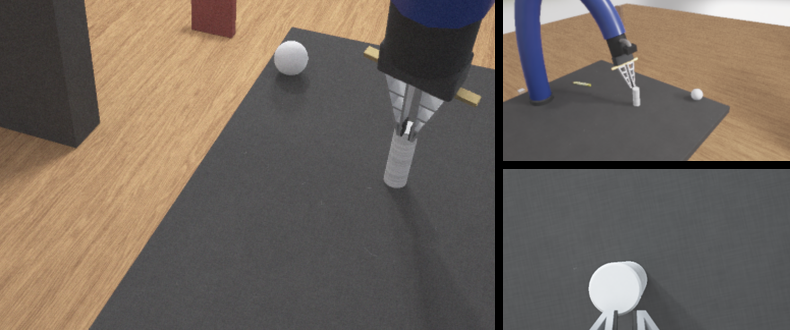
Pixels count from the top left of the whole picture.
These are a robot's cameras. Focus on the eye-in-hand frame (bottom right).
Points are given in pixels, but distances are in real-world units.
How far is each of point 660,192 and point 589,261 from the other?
0.064 meters

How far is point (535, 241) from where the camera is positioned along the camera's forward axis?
22.0 cm

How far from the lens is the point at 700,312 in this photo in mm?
215

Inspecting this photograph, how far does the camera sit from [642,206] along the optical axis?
21.8cm

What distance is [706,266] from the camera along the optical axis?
215 millimetres

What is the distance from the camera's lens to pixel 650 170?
0.717ft

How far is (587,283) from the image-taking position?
21.8 cm

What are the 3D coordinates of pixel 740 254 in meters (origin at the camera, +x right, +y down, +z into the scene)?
(0.059, 0.003, 0.215)

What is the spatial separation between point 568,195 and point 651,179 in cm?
5.6

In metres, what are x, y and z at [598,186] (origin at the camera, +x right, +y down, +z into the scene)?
(-0.032, -0.042, 0.219)

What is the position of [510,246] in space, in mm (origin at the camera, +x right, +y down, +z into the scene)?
(-93, -2, 220)

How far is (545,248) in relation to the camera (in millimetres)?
219

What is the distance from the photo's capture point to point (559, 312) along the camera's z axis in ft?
0.715

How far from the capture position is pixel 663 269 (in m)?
0.216
